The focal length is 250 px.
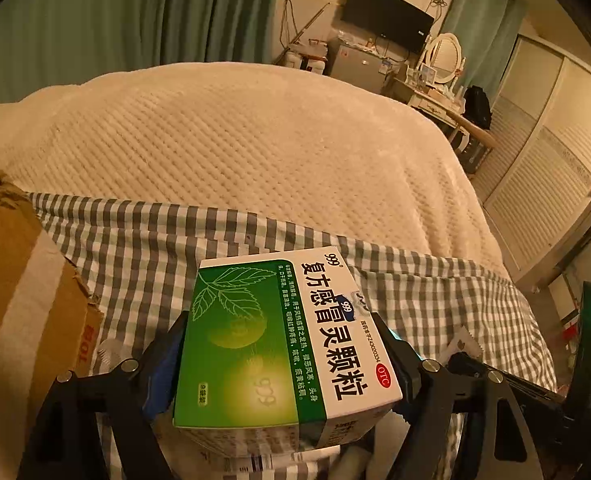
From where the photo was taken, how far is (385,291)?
234mm

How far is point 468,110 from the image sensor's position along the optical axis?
1652mm

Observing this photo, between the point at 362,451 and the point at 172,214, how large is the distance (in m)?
0.26

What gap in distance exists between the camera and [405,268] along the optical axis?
0.25 m

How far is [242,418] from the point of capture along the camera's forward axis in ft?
0.20

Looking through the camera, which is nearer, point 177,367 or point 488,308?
point 177,367

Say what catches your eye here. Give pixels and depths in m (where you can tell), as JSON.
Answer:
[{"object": "cream knitted blanket", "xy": [228, 134], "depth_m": 0.258}, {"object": "dresser", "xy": [439, 77], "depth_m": 1.566}, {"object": "checked cloth", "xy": [147, 247], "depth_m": 0.193}, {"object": "brown cardboard box", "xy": [9, 296]}]

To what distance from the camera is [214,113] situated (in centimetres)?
26.2

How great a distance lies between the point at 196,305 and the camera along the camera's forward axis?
0.326ft

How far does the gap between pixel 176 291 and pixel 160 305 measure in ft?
0.06

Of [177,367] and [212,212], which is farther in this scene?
[212,212]

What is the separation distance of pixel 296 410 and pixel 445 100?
7.538ft

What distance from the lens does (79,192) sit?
0.20m

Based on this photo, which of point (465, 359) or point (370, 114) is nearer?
point (465, 359)

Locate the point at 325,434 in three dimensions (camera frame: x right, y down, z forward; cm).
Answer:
(1.2, 7.1, 7.1)

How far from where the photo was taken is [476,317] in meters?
0.22

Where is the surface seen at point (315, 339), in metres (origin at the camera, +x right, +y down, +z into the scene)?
(0.008, 0.036, 0.086)

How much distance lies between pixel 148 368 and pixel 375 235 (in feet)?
0.82
